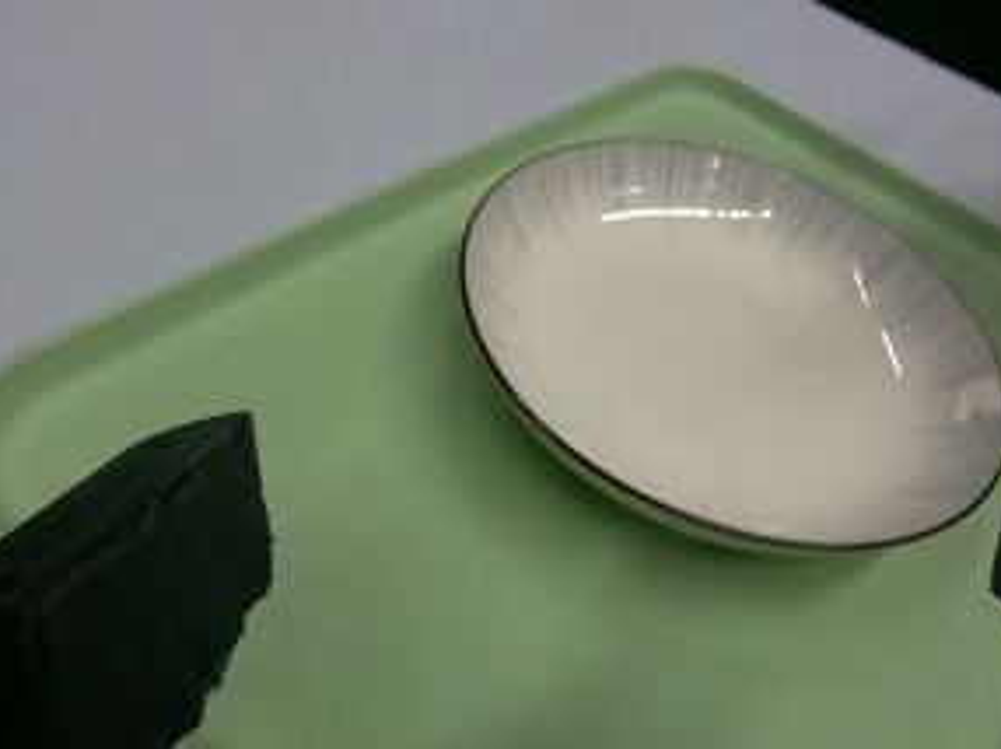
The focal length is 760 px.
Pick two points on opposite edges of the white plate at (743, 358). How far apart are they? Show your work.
Physical size ≈ 17.7 cm
Opposite edges: (474, 221), (991, 479)
Size in pixels = √((991 - 474)² + (479 - 221)²) = 578 px
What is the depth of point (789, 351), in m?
0.280
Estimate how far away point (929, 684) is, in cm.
20.8
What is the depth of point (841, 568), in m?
0.227
